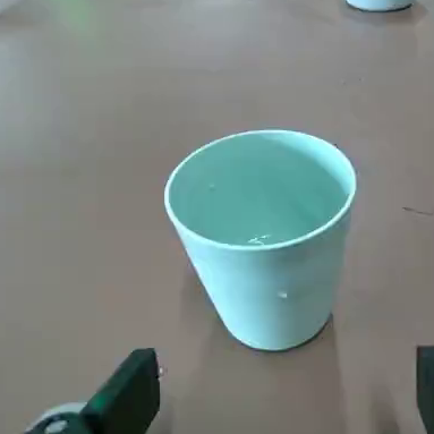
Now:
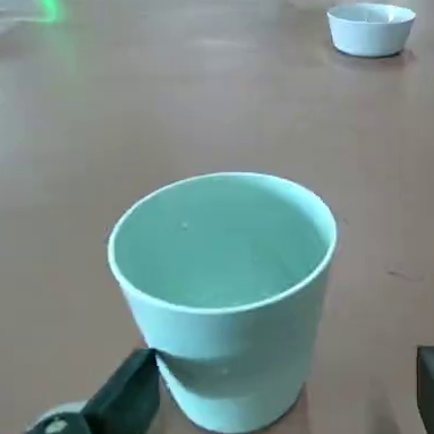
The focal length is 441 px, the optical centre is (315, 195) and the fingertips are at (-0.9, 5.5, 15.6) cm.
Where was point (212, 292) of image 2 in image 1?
[245, 234]
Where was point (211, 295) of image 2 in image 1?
[244, 236]
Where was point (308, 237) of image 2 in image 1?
[328, 186]
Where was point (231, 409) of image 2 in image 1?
[273, 327]
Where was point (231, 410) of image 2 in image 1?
[272, 328]
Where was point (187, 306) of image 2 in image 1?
[229, 244]
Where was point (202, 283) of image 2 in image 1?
[236, 228]
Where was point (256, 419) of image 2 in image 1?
[291, 339]
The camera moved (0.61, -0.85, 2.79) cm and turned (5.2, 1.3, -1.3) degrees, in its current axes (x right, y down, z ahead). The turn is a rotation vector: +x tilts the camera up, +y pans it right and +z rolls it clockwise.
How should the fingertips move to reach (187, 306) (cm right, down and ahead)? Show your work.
Same point in image 1: (229, 244)
Lens distortion: small
With the camera's turn undone = (229, 244) rotated by (-5.2, -1.3, 1.3) degrees = (216, 283)
Disparity in x = 216 − 187 = 29 px
Pixels from centre = 216 − 315 = -99 px
Depth = (focal length × move right − pixels from centre × move ahead) ÷ disparity = (441 × 0.61 − (-99) × 2.79) ÷ 29 = (269.01 − (-276.21)) ÷ 29 = 545.22 ÷ 29 = 18.8 cm
Right of the camera = (x − centre x) × depth ÷ focal length = (187 − 315) × 18.8 ÷ 441 = -5.5 cm
Down from the camera = (y − centre y) × depth ÷ focal length = (306 − 195) × 18.8 ÷ 441 = 4.7 cm
Offset = (right, down, depth) − fingertips = (-5.5, 4.7, 18.8) − (-0.9, 5.5, 15.6) = (-4.6, -0.8, 3.2) cm
Would closing now pinch that exact spot? no
